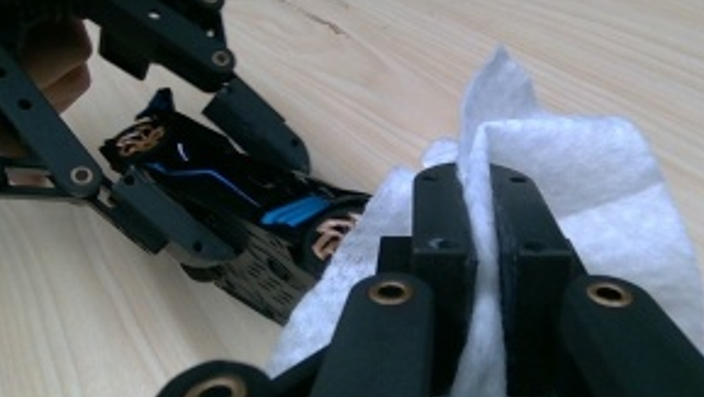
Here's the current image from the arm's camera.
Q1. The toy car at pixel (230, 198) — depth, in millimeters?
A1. 157 millimeters.

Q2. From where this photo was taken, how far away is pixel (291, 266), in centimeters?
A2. 14.7 centimeters.

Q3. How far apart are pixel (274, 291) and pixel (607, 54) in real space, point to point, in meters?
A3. 0.220 meters.

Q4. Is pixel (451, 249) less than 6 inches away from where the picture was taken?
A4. Yes.

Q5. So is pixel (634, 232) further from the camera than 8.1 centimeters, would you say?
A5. Yes.

